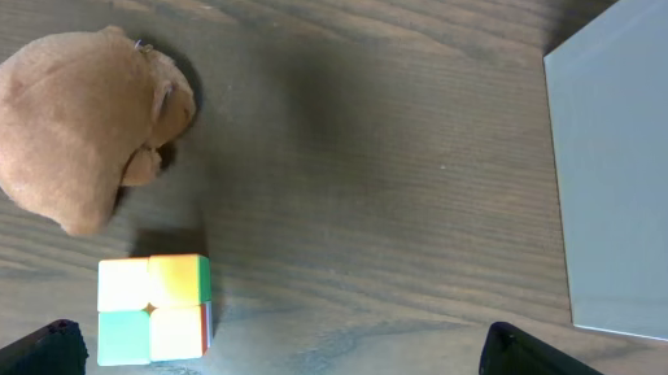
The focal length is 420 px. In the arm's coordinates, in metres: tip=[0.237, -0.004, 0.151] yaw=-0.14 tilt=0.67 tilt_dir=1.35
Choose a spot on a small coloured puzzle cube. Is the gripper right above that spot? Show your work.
Small coloured puzzle cube: pixel (153, 290)
Going straight down, the gripper lands at: (256, 309)
Error right in the picture ≈ -0.051 m
Error up in the picture ≈ 0.011 m
Picture right, in the arm's axes = (cos(yaw), sin(yaw)) = (cos(-0.14), sin(-0.14)) = (0.990, -0.140)
Picture up, in the arm's axes = (-sin(yaw), cos(yaw)) = (0.140, 0.990)
Move = error right × picture right + error up × picture up = -0.051 × (0.990, -0.140) + 0.011 × (0.140, 0.990) = (-0.049, 0.018) m
New position = tip + move = (0.237, -0.004) + (-0.049, 0.018) = (0.188, 0.014) m
Distance to move = √((-0.049)² + 0.018²) = 0.052 m
Lined up (within 0.02 m)? 0.052 ≥ 0.02, so no
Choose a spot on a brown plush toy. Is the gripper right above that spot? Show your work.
Brown plush toy: pixel (70, 116)
Going straight down, the gripper lands at: (256, 309)
Error right in the picture ≈ -0.086 m
Error up in the picture ≈ 0.086 m
Picture right, in the arm's axes = (cos(yaw), sin(yaw)) = (cos(-0.14), sin(-0.14)) = (0.990, -0.140)
Picture up, in the arm's axes = (-sin(yaw), cos(yaw)) = (0.140, 0.990)
Move = error right × picture right + error up × picture up = -0.086 × (0.990, -0.140) + 0.086 × (0.140, 0.990) = (-0.073, 0.097) m
New position = tip + move = (0.237, -0.004) + (-0.073, 0.097) = (0.164, 0.093) m
Distance to move = √((-0.073)² + 0.097²) = 0.121 m
Lined up (within 0.02 m)? 0.121 ≥ 0.02, so no
